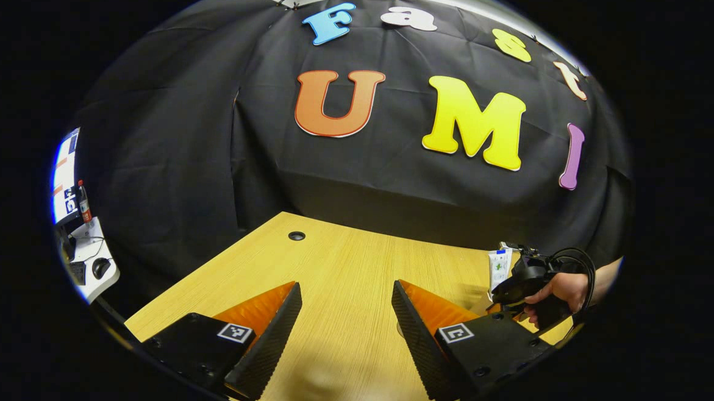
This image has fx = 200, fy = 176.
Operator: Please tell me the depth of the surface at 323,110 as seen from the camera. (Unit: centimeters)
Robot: 56.6
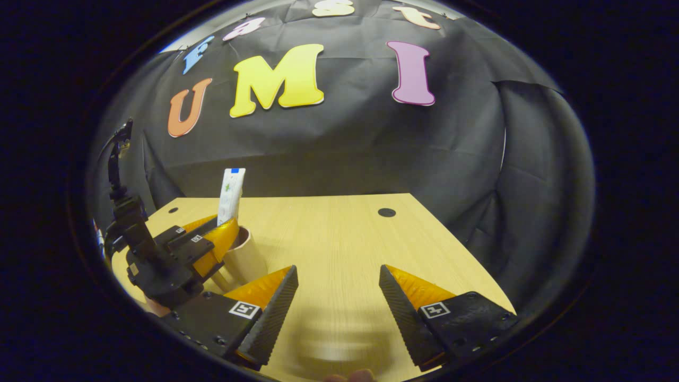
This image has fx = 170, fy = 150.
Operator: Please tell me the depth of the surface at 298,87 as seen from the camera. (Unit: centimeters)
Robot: 40.8
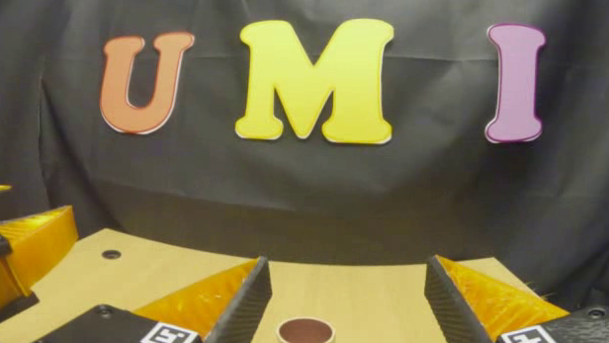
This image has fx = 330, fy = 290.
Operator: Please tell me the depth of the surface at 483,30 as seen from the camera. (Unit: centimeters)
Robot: 55.4
